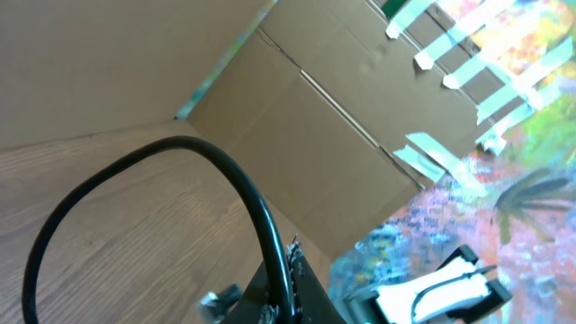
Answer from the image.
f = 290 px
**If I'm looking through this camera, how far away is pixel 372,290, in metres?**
0.41 metres from the camera.

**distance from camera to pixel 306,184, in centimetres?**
110 centimetres.

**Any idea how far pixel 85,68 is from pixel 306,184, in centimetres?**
Straight line: 75 centimetres.

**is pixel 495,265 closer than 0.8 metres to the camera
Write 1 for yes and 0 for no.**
0

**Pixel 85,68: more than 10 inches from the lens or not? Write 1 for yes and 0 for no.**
1

